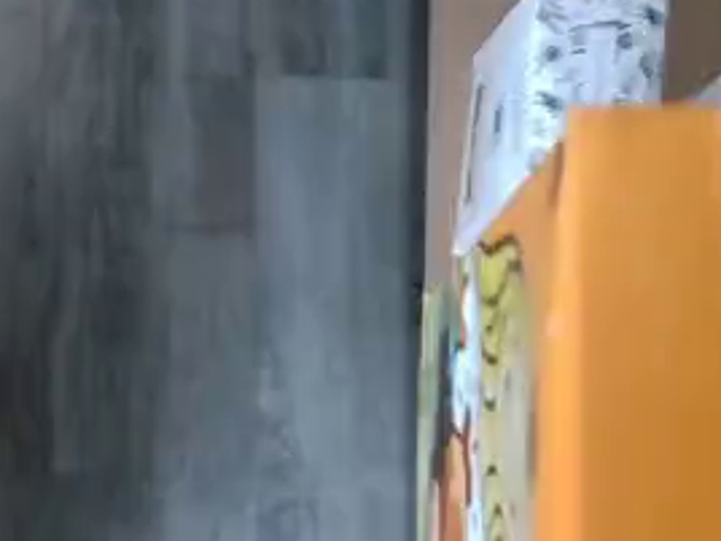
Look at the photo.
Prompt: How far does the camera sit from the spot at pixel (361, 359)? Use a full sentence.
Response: The camera depth at the spot at pixel (361, 359) is 102.1 cm.

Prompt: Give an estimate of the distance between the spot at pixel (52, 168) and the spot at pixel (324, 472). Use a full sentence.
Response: As the crow flies, the spot at pixel (52, 168) to the spot at pixel (324, 472) is 25.0 cm.

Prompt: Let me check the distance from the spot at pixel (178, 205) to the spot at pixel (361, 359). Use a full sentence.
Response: The actual distance between the spot at pixel (178, 205) and the spot at pixel (361, 359) is close to 14.8 cm.

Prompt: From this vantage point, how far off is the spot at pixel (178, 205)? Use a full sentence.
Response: In camera coordinates, the spot at pixel (178, 205) has a depth of 101.5 cm.

